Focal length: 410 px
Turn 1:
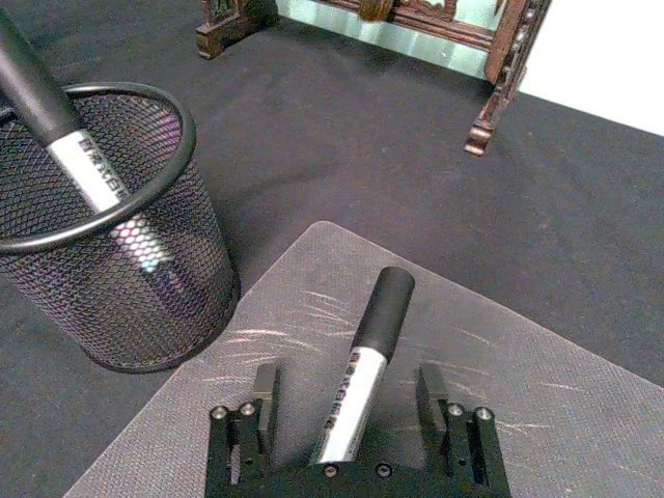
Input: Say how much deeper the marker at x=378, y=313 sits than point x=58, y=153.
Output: 3.6cm
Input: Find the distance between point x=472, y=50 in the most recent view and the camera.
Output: 34.7cm
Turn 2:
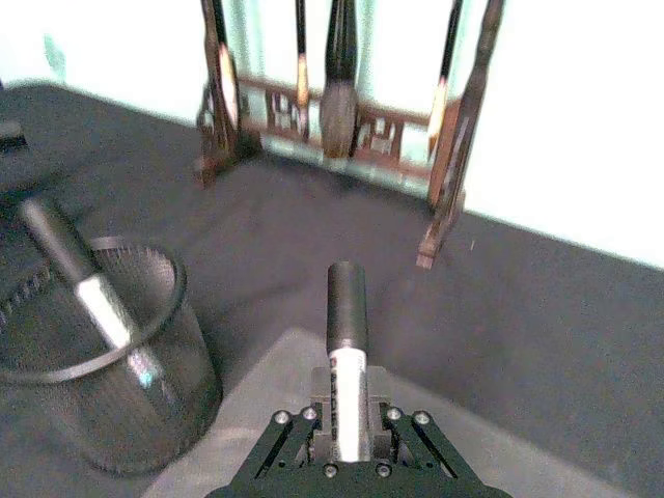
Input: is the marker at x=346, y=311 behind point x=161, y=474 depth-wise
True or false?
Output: false
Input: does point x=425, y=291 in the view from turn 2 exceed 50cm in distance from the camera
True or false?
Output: false
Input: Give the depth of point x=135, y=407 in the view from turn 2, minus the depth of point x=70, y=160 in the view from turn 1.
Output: 3.2cm
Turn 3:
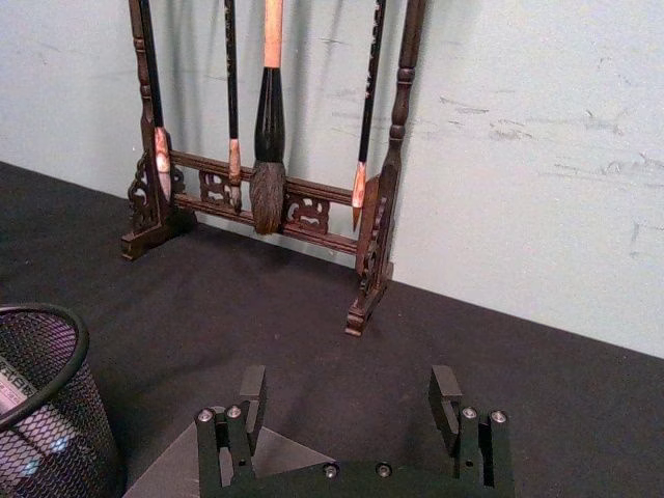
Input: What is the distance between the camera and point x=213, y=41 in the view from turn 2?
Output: 37.0cm
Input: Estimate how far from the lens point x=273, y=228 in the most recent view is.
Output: 36.8cm
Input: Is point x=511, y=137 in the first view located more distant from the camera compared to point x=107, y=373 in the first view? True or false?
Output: true
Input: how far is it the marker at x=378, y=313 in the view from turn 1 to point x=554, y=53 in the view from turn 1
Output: 26.0cm
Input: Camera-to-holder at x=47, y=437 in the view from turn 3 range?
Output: 16.2cm
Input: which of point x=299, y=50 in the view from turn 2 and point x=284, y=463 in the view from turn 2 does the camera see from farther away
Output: point x=299, y=50 in the view from turn 2
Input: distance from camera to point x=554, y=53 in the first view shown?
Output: 30.6cm
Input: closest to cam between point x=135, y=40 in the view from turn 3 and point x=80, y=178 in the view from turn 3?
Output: point x=135, y=40 in the view from turn 3
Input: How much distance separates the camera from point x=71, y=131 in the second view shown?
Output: 55.0cm
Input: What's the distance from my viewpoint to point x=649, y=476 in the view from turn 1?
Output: 16.4cm
